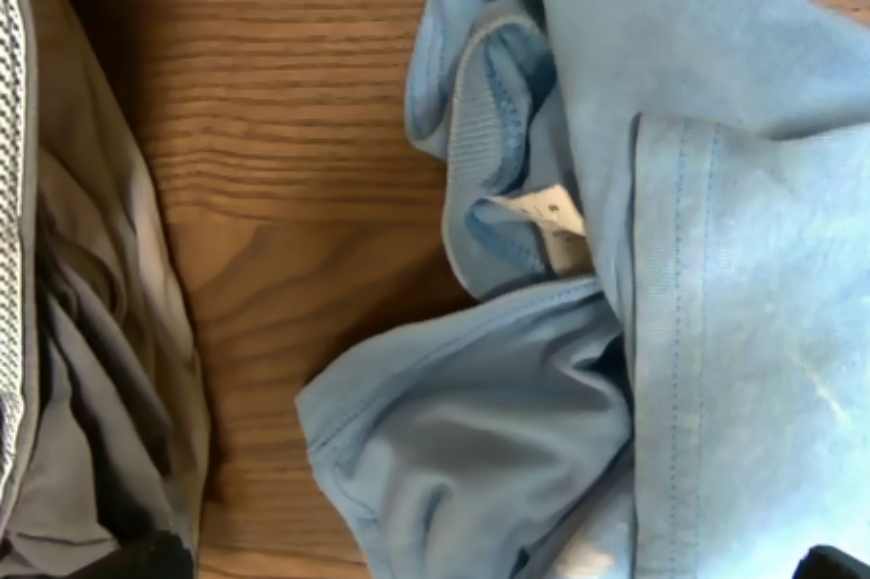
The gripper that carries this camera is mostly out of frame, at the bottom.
Give the along-axis distance from the fingertip plane to the light blue T-shirt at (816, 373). In centimetres, please. Answer in a sentence.
Along where the gripper points, the separation between its tips and the light blue T-shirt is 7.3 centimeters.
What is the lateral distance, with direction, from the gripper tips to the light blue T-shirt (centimetres)? Answer in a sentence.
Relative to the jaws, the side-to-side position of the light blue T-shirt is 8.4 centimeters right.
